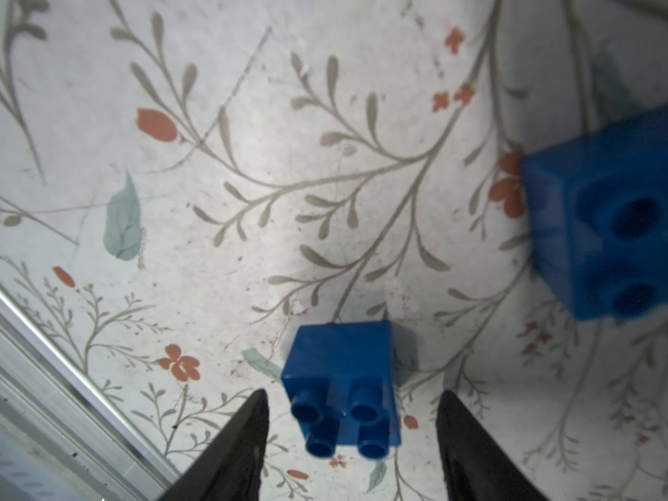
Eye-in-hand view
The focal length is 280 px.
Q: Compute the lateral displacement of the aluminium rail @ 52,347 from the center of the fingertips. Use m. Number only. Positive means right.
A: -0.128
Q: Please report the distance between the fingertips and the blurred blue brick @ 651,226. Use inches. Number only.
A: 3.4
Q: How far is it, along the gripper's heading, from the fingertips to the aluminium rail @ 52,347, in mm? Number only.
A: 24
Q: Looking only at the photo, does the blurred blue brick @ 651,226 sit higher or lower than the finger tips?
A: higher
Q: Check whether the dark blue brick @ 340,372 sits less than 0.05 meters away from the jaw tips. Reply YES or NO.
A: YES
